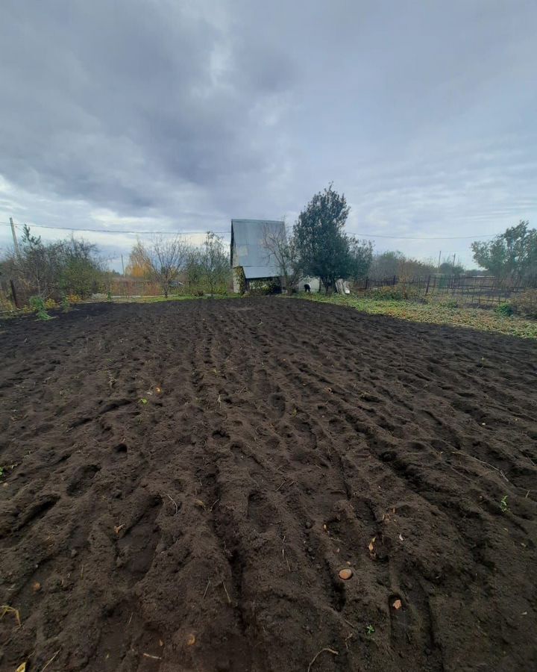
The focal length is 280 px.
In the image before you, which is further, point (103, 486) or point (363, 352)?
point (363, 352)

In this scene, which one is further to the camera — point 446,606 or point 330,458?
point 330,458

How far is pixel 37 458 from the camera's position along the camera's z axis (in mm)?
2805

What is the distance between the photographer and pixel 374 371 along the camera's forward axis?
16.4 feet

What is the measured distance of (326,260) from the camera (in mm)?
19047

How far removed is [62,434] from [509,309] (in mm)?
14827

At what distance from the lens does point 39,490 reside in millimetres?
2393

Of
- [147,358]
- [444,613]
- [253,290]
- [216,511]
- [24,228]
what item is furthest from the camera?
[253,290]

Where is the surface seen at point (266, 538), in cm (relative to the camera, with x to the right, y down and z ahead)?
(-1, 136, 190)

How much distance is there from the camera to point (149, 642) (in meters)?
1.38

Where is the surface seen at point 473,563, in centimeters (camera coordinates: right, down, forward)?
(126, 140, 173)

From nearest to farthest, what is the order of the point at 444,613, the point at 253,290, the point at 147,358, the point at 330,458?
1. the point at 444,613
2. the point at 330,458
3. the point at 147,358
4. the point at 253,290

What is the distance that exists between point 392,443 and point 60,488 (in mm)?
3080

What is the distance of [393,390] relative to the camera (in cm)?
417

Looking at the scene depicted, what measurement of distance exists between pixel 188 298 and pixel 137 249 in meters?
15.3

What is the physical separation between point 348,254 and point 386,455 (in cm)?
1802

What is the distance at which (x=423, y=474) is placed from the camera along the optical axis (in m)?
2.46

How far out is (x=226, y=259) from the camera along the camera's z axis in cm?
2531

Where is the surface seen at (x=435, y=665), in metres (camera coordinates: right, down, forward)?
(0.77, 1.52, 1.30)

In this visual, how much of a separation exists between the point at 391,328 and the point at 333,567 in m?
7.83

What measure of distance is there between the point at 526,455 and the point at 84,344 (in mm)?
8598

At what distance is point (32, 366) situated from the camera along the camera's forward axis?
5.52 metres

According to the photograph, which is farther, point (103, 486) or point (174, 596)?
point (103, 486)
